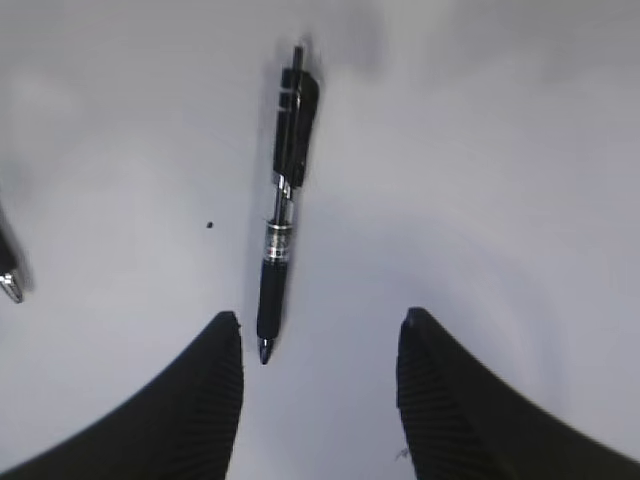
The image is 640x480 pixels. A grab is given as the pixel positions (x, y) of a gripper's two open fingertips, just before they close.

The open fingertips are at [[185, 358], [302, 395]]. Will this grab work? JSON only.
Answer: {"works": false, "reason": "misses"}

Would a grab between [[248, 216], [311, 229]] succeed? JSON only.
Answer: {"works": true}

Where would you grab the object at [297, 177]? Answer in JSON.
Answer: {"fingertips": [[237, 216], [321, 228]]}

